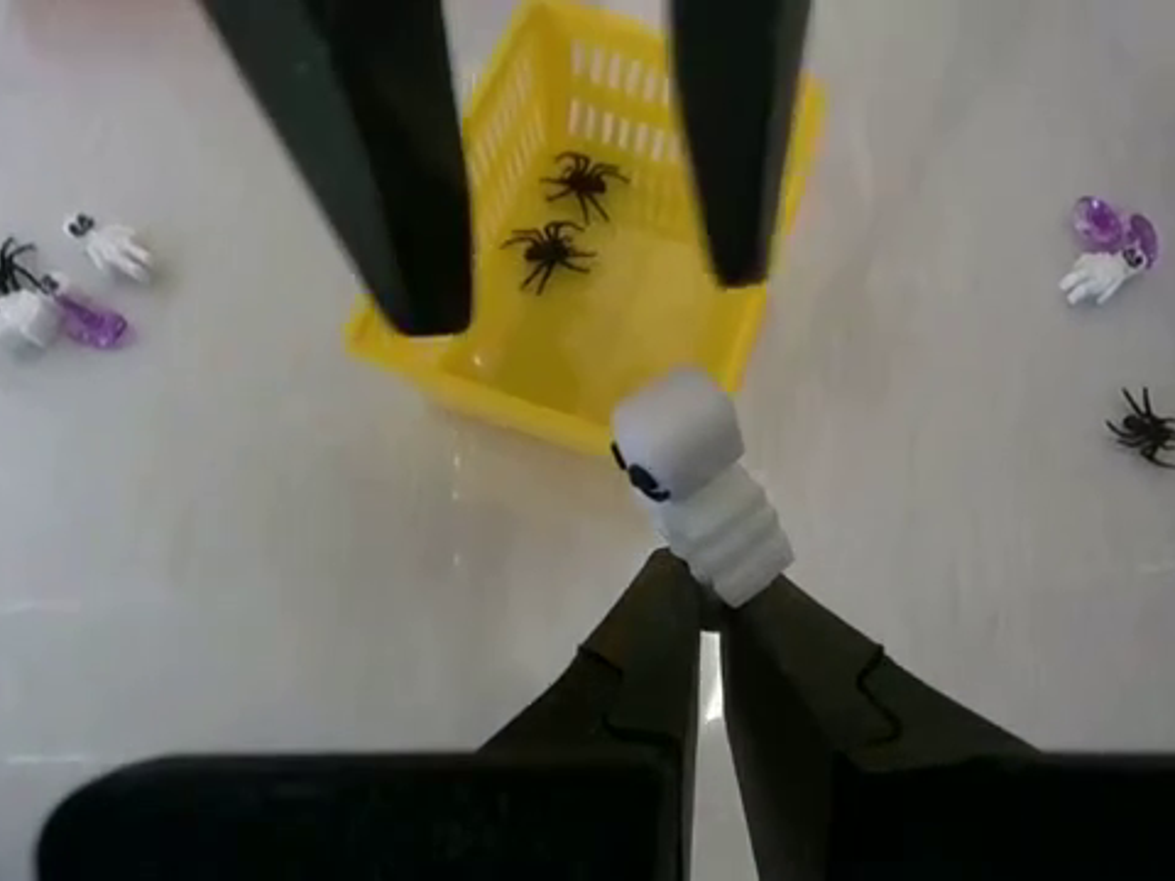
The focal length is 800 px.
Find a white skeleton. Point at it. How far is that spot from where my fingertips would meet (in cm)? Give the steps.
Where the fingertips would meet: at (709, 586), depth: about 11.0 cm
White skeleton: at (116, 253), depth: about 28.1 cm
Ahead = object depth - fingertip depth = 28.1 - 11.0 = 17.1 cm
Right of the fingertips: about -19.6 cm
Down from the fingertips: about -8.9 cm
Total distance = sqrt(ahead^2 + right^2 + down^2) = sqrt(17.1^2 + (-19.6)^2 + (-8.9)^2) = 27.5 cm
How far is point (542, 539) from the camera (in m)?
0.27
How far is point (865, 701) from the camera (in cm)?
6.5
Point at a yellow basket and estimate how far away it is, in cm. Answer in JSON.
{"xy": [561, 351], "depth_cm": 28.9}
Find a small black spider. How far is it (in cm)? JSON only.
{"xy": [1149, 431], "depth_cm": 29.9}
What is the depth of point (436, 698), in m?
0.25
